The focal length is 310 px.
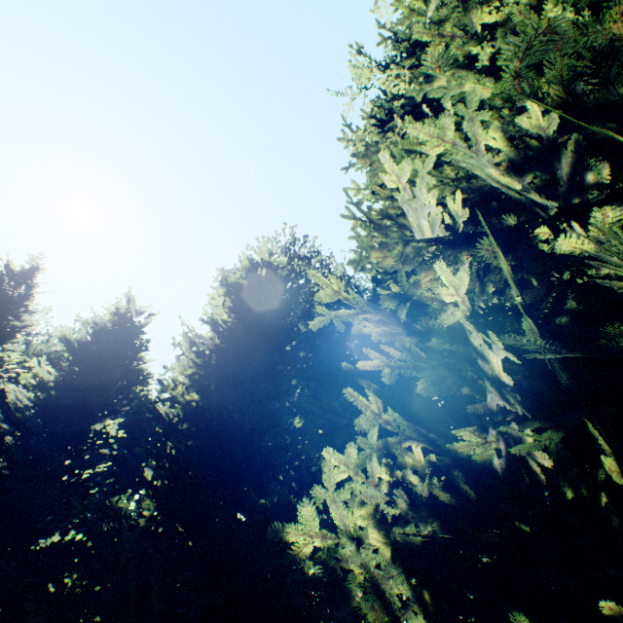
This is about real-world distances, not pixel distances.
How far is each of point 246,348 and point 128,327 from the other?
4.87 meters

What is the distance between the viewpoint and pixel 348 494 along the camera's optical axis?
3.71 metres

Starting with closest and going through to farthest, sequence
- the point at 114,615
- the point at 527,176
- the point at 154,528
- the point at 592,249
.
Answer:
1. the point at 592,249
2. the point at 527,176
3. the point at 114,615
4. the point at 154,528

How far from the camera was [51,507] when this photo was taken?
26.3 feet

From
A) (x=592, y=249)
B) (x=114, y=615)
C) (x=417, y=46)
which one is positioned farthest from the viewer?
(x=417, y=46)

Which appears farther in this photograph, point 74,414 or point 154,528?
point 74,414

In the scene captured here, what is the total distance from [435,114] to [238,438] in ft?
38.8

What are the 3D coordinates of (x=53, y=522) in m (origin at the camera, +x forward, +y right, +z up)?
(8.16, -6.77, -5.52)

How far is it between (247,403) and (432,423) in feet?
18.6

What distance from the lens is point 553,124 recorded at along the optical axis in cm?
338

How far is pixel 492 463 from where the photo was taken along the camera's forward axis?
408 cm

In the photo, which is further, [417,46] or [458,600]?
[417,46]

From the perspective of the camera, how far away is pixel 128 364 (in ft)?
39.6

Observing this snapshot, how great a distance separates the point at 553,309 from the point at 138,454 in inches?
1487

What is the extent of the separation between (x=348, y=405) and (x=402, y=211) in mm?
4589

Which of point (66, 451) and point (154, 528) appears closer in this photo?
point (154, 528)

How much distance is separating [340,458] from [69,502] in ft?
31.4

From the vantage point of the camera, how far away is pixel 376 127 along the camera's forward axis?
11.3 m

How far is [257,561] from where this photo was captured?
22.4ft

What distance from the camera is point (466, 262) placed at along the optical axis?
557cm

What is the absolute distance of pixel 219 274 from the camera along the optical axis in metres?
13.6

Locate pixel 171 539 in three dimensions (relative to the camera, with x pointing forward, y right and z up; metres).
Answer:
(8.46, -3.79, -6.20)

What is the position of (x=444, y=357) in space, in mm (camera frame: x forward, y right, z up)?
(5199, 2218, -772)
